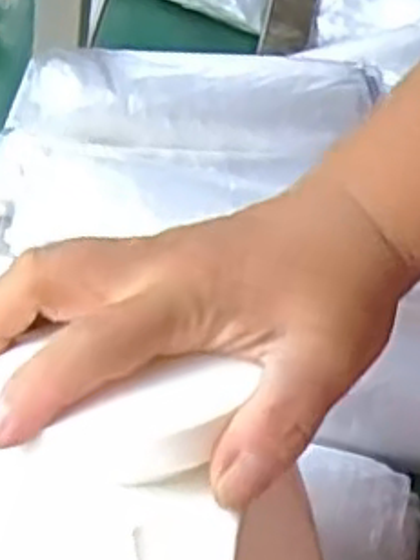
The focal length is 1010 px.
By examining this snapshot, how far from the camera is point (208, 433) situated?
29.3 cm

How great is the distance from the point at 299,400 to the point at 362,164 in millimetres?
90

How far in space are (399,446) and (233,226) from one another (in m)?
0.289

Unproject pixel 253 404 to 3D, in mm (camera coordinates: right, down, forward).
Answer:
(12, 35, 292)

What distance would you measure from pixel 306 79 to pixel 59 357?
400 millimetres

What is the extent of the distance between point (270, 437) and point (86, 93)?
13.79 inches

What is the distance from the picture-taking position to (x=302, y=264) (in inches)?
12.38

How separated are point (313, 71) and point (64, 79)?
0.165m

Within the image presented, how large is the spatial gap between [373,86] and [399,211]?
35.5 cm

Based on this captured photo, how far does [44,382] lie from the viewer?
0.935 feet

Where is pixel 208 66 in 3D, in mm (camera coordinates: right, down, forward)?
(-1, -133, 621)

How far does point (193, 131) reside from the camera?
61.9cm

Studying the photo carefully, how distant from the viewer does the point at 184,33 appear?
33.43 inches

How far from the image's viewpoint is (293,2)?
81.9 centimetres

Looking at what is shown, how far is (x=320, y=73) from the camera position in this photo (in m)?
0.649

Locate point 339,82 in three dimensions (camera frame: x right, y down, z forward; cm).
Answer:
(8.4, -12.8, 65.4)

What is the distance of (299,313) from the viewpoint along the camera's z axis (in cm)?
30.7

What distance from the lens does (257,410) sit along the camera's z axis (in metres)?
0.292
